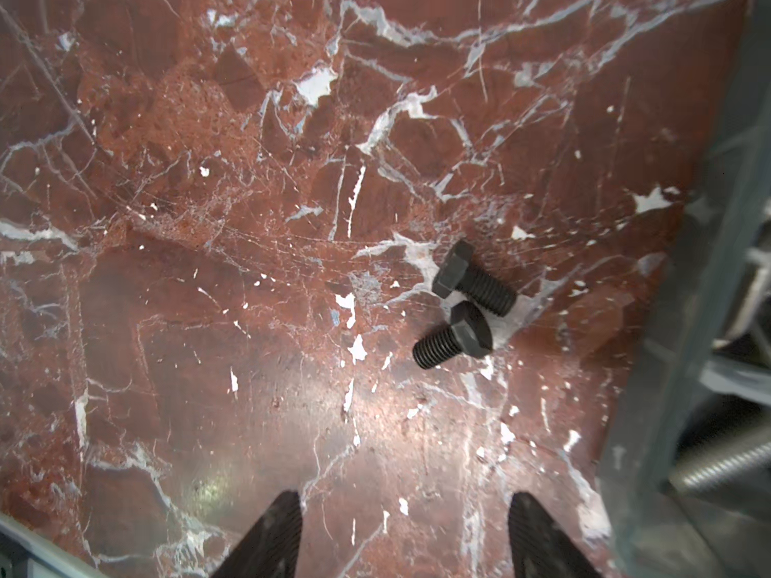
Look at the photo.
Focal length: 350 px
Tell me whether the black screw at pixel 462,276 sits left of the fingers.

no

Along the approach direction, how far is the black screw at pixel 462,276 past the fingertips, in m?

approx. 0.068 meters

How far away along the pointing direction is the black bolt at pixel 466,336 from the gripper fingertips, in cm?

approx. 6.0 centimeters

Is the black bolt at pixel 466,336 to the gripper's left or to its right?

right

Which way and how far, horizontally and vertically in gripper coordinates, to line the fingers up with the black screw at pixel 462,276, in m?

0.023 meters to the right, 0.036 meters up

